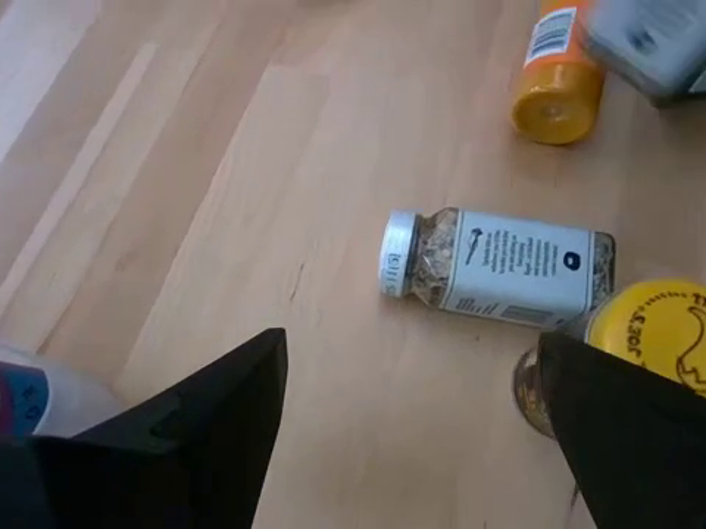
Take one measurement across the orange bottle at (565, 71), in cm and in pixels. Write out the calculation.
Real span ≈ 4.3 cm
Endpoints: (525, 62), (604, 81)
Span in the image = √((604 - 525)² + (81 - 62)²) = 81 px
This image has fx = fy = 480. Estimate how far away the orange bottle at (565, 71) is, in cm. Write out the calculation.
Depth = focal length × real span / span in the image = 480 × 4.3 / 81 = 25.5 cm
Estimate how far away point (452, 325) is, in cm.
25.9
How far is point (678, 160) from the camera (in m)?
0.283
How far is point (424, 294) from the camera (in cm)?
23.8
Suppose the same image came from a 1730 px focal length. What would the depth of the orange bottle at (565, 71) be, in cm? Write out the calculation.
Depth = focal length × real span / span in the image = 1730 × 4.3 / 81 = 91.8 cm
